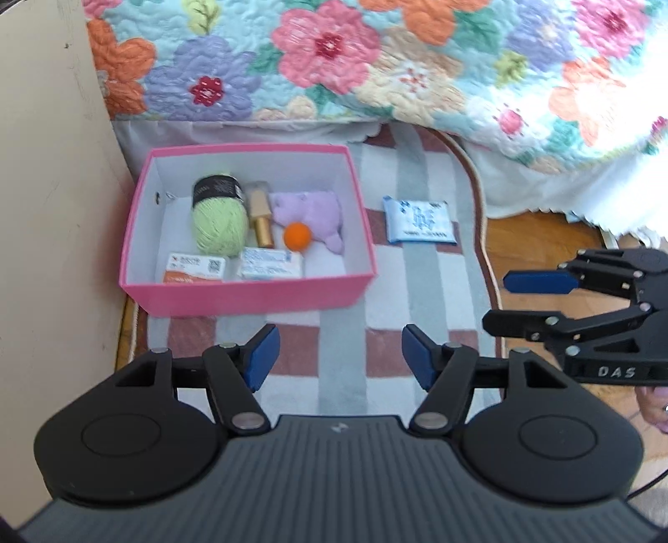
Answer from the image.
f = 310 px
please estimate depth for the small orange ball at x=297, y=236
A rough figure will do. 0.42 meters
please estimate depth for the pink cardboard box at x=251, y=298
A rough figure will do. 0.34 meters
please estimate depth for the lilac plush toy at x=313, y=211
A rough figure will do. 0.45 meters
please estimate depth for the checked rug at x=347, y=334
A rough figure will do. 0.41 meters
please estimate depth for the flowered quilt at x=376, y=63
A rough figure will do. 0.39 meters
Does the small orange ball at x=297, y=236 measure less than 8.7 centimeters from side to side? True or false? true
